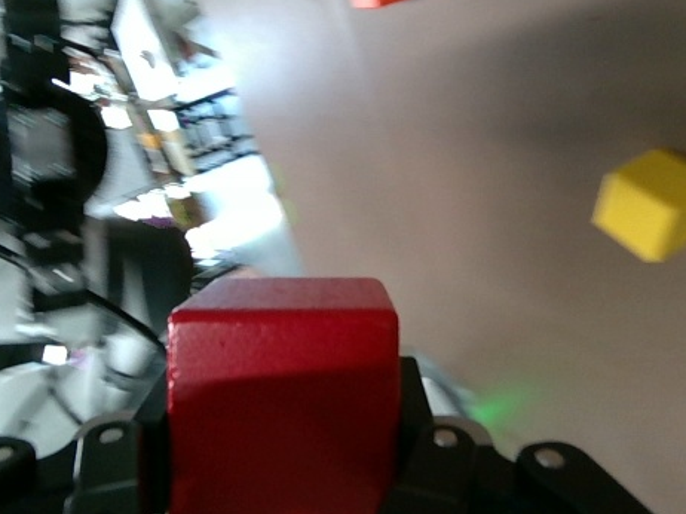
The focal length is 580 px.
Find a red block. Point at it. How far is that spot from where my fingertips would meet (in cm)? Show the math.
Where the fingertips would meet: at (298, 387), depth ~ 16.4 cm
Red block: at (284, 364), depth ~ 12.2 cm
Ahead = object depth - fingertip depth = 12.2 - 16.4 = -4.2 cm
Right of the fingertips ~ 0.0 cm
Down from the fingertips ~ -2.0 cm
Straight-line distance = sqrt(ahead**2 + right**2 + down**2) = sqrt((-4.2)**2 + 0.0**2 + (-2.0)**2) = 4.7 cm
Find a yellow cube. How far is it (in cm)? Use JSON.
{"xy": [657, 204], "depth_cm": 35.8}
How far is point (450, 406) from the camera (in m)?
0.962
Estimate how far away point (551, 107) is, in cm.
48.2
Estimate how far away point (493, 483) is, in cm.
10.7
